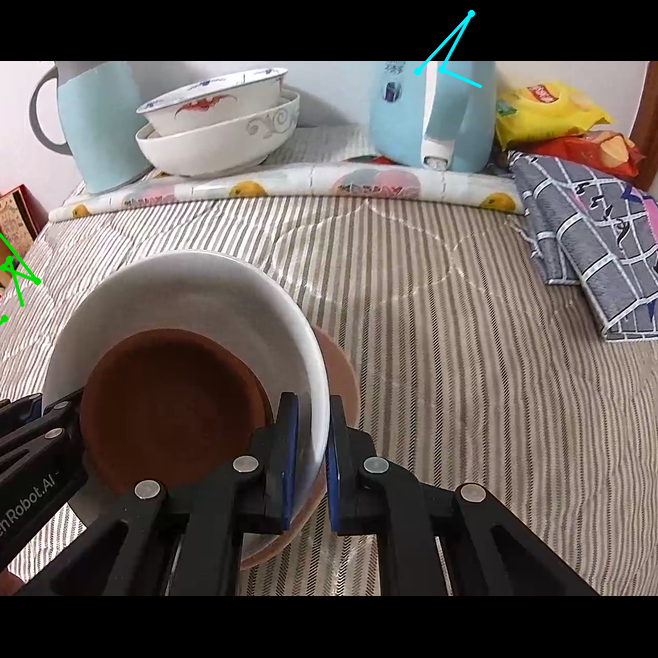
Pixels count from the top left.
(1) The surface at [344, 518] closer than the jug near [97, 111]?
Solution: Yes
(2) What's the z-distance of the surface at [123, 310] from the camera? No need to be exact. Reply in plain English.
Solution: The picture puts the surface at [123, 310] at a depth of 12 centimetres.
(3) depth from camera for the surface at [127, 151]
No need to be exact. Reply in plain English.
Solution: From where the picture was taken, the surface at [127, 151] is about 30 centimetres away.
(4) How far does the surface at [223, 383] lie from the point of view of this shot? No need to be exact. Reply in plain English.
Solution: From the look of it, the surface at [223, 383] is 11 centimetres from the camera.
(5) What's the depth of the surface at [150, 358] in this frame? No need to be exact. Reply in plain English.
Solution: The scene depth at the surface at [150, 358] is 11 centimetres.
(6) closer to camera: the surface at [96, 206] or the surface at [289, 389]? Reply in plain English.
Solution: In the depth comparison of the surface at [96, 206] and the surface at [289, 389], the closer one is the surface at [289, 389].
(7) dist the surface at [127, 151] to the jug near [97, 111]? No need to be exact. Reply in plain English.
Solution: The 3D distance between the surface at [127, 151] and the jug near [97, 111] comes to 8 centimetres.
